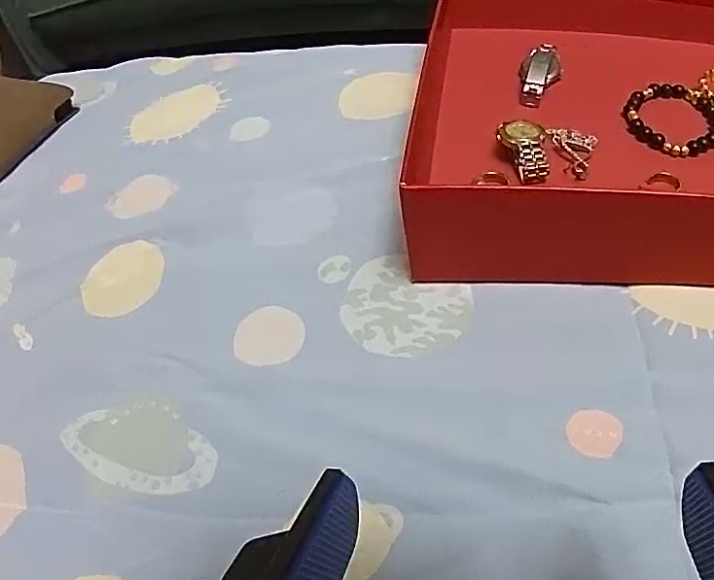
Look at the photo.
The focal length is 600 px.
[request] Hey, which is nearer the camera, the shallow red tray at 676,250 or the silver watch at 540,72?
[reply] the shallow red tray
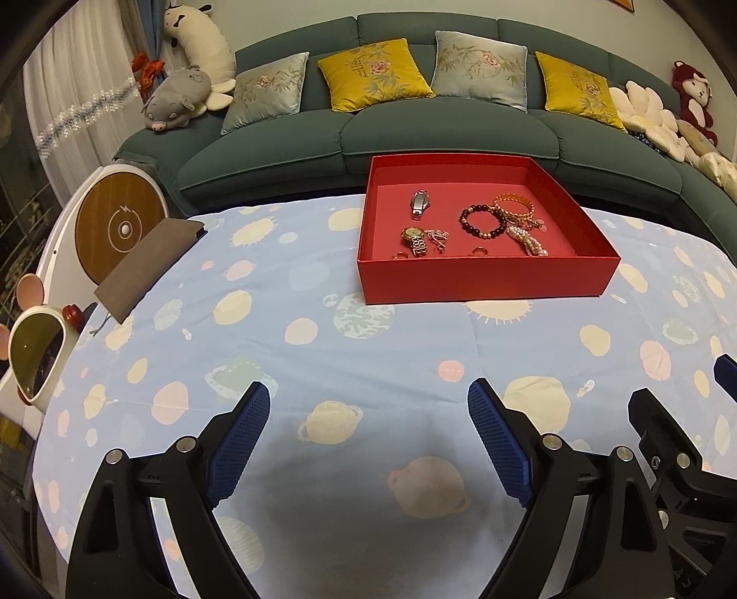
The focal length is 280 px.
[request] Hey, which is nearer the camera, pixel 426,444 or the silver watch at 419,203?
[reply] pixel 426,444
